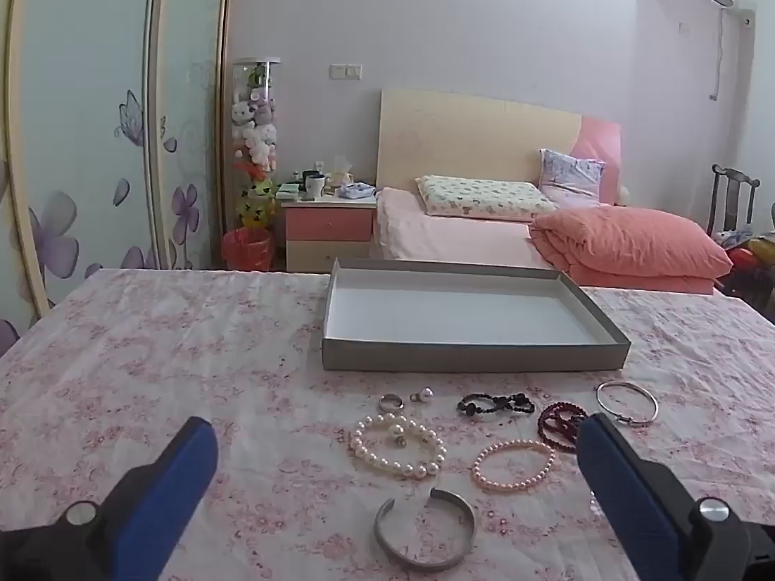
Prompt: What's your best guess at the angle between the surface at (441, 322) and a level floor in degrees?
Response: 1

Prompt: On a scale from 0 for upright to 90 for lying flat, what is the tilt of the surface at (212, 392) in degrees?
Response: 90

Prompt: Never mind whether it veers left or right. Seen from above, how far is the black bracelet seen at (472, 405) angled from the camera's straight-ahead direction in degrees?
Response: 86

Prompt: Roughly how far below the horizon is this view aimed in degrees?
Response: 25

